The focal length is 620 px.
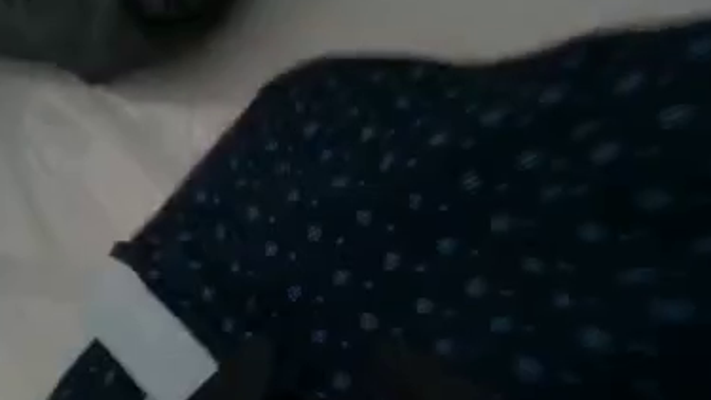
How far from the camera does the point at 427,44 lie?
26.0cm

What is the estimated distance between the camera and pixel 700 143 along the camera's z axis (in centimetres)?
17.2

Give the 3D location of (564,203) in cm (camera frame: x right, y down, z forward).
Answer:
(5.7, 0.2, 18.2)

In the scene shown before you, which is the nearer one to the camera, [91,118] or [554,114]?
[554,114]

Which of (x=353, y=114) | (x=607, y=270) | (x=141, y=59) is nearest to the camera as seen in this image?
(x=607, y=270)

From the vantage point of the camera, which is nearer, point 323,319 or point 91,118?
point 323,319

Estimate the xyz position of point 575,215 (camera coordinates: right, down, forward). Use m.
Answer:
(0.060, 0.005, 0.179)

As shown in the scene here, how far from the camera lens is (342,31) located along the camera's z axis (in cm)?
28.5

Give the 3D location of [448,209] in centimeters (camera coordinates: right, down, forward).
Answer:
(2.8, 0.3, 19.9)

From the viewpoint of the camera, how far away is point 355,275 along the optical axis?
0.204 metres

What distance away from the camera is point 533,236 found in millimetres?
183

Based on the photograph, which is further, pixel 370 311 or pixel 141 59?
pixel 141 59

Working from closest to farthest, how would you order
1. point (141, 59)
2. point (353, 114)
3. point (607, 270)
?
1. point (607, 270)
2. point (353, 114)
3. point (141, 59)

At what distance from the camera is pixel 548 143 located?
0.631 ft

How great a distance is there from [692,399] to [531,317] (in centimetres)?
4.0

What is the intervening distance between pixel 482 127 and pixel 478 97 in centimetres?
1.3

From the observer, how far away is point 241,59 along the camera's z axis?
1.034 feet

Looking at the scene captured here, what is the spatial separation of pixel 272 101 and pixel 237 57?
0.074 m

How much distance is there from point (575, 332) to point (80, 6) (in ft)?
0.914

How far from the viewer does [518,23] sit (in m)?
0.241

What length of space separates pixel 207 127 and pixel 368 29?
0.099 metres

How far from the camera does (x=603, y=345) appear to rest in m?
0.160

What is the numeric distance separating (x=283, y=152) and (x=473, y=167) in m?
0.076
